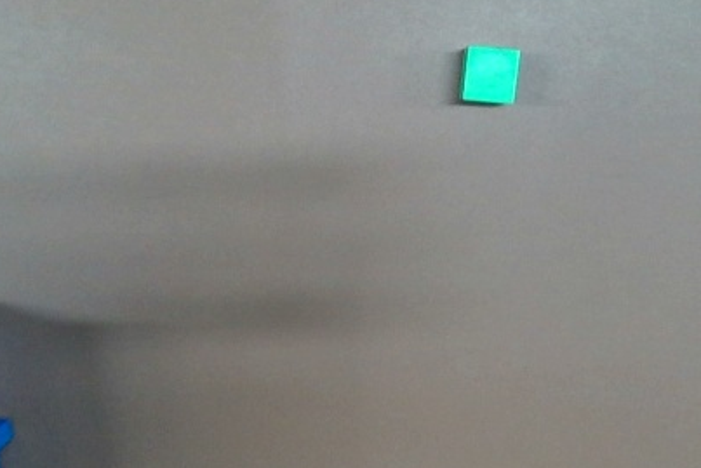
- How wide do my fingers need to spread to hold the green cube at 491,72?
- approx. 3.7 centimeters
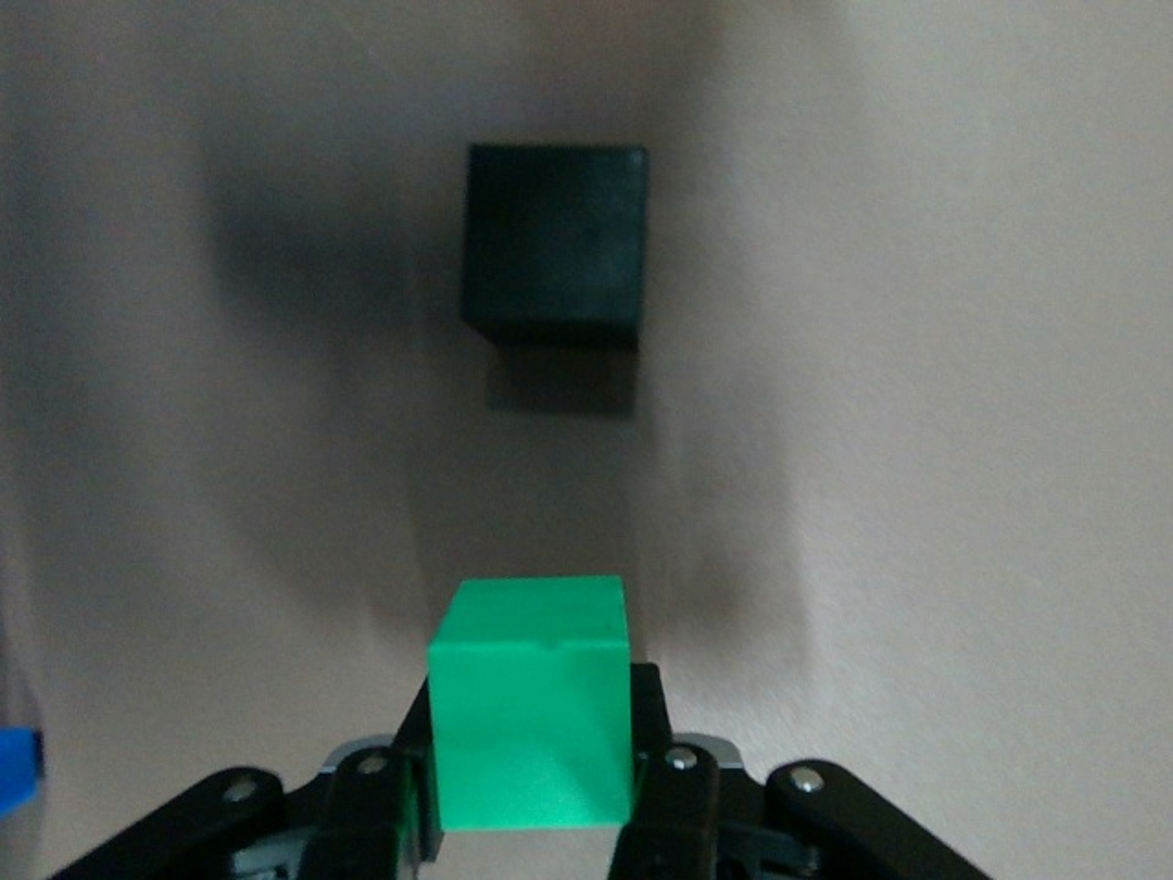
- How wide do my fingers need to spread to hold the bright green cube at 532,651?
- approx. 3.5 centimeters
